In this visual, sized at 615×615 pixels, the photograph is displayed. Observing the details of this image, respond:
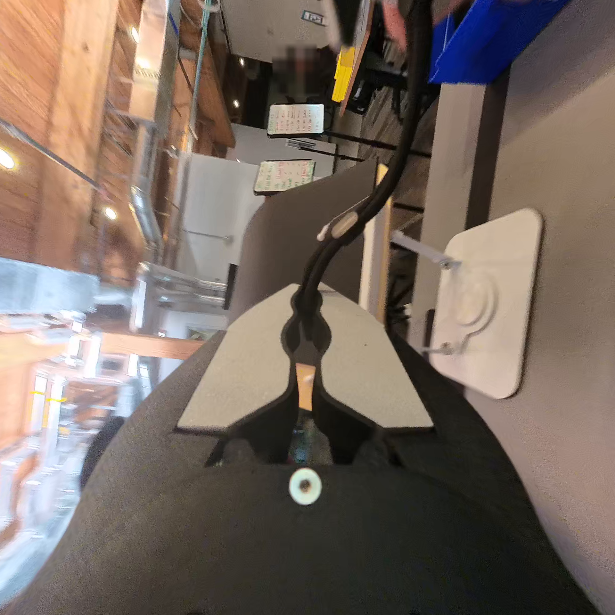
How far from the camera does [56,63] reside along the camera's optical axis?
8.116 ft

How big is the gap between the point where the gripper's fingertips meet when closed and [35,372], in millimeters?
3274

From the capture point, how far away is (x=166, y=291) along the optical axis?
127.65 inches

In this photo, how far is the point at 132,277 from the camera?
3647 millimetres

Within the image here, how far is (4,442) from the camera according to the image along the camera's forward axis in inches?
96.62

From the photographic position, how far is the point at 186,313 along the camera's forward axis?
12.673 feet

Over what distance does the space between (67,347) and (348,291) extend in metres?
3.030

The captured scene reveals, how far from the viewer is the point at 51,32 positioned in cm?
238.4

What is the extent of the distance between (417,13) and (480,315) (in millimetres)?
335

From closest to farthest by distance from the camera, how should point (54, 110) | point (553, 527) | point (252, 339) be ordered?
point (252, 339)
point (553, 527)
point (54, 110)

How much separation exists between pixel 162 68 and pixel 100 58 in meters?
0.557

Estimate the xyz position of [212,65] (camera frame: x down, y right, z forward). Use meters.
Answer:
(-4.427, -1.746, 4.727)

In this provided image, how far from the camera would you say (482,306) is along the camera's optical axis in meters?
0.337

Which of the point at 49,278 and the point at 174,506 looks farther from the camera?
the point at 49,278

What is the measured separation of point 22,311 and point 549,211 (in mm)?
2456

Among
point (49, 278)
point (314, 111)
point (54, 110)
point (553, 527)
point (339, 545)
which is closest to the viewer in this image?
point (339, 545)

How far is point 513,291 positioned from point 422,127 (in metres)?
2.624

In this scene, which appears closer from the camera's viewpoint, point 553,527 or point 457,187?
point 553,527

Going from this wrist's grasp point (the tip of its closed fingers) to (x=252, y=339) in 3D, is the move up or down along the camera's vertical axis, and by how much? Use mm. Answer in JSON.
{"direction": "down", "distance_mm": 21}

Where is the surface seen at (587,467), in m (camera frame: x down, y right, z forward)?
(0.134, 0.234, 0.216)

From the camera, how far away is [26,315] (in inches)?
73.73

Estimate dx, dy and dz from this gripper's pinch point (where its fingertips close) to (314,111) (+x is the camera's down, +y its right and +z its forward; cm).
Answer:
(-112.8, 3.9, 135.7)

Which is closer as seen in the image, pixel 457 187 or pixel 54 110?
pixel 457 187

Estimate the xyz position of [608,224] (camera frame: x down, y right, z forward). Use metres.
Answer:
(-0.072, 0.260, 0.223)

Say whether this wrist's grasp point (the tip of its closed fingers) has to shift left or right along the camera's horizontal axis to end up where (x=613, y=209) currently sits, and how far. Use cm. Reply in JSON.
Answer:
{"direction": "right", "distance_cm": 26.1}

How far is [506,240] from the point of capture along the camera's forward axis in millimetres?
323

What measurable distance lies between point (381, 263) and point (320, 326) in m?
0.232
